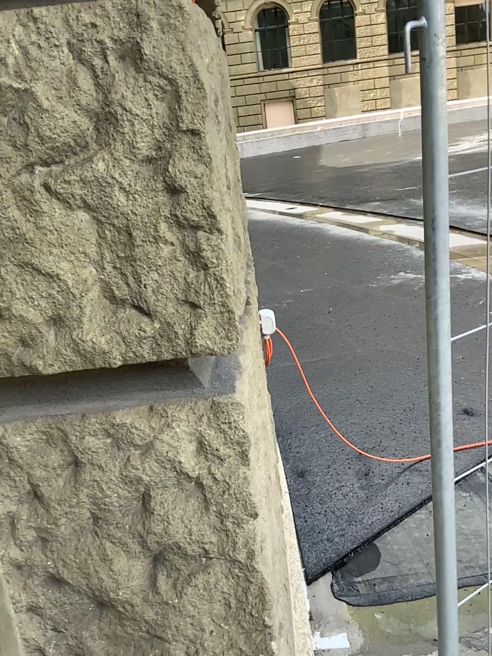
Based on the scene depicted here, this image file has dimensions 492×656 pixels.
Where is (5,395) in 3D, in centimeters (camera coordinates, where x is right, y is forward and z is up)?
(-35, 107, -10)

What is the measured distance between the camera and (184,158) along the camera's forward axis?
2.99 ft

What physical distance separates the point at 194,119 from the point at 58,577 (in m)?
0.69

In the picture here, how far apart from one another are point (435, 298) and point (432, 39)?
0.43 m

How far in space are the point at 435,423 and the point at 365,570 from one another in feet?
5.71

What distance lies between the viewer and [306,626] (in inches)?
82.9

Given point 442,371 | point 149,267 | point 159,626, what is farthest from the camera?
point 442,371

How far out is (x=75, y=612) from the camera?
113 centimetres

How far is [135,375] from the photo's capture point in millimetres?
1097

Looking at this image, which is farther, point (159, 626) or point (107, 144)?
point (159, 626)

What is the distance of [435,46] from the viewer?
1.07 meters

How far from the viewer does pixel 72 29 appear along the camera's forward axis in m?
0.89

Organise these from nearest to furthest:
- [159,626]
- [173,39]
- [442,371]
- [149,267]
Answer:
[173,39] → [149,267] → [159,626] → [442,371]

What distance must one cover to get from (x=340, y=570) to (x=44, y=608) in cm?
203

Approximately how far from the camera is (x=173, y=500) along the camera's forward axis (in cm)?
106

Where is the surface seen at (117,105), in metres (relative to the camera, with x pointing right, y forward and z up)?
(-0.15, 0.90, 0.26)

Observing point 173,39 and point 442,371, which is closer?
point 173,39

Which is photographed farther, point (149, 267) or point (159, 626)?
point (159, 626)

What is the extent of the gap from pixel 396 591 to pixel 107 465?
2035 millimetres

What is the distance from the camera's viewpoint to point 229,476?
104cm

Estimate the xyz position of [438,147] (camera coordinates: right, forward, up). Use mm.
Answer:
(298, 1155, 278)

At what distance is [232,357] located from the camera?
111 cm

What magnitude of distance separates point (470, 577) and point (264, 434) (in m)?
1.79
